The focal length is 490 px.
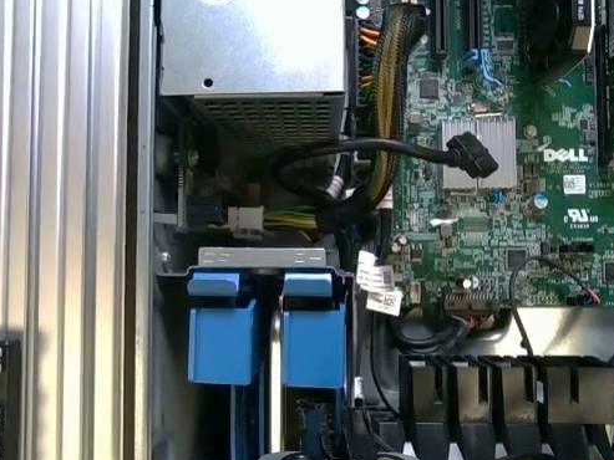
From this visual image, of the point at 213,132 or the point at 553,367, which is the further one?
the point at 553,367

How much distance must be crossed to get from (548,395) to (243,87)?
0.629 feet

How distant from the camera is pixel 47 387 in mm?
329

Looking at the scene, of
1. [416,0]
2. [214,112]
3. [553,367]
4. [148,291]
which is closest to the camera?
[148,291]

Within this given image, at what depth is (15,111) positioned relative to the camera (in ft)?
1.127

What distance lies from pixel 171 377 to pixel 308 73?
0.403 feet

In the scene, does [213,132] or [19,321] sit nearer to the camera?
[213,132]

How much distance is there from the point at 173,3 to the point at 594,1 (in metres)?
0.201

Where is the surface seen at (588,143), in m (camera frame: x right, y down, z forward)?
(0.174, -0.053, 0.307)

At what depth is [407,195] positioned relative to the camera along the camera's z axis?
309 millimetres

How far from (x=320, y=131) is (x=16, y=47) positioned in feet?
0.891

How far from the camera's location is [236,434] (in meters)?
0.189

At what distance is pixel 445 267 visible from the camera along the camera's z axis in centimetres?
30.5

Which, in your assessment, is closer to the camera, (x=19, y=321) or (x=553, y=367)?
(x=553, y=367)

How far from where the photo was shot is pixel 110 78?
1.127 feet

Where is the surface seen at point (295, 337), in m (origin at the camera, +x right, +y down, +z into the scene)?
(-0.004, 0.037, 0.168)

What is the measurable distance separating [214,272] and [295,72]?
2.89 inches

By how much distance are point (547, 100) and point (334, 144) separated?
16.8cm

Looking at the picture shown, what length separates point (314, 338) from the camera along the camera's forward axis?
16.8 centimetres

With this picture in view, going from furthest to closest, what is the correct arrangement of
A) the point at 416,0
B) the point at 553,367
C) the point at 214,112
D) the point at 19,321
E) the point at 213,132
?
the point at 19,321 > the point at 416,0 > the point at 553,367 > the point at 213,132 > the point at 214,112

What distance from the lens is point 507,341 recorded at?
31.4cm

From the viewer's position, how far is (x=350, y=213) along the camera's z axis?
0.790ft

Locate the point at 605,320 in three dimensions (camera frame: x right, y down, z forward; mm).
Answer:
(191, 58, 314)
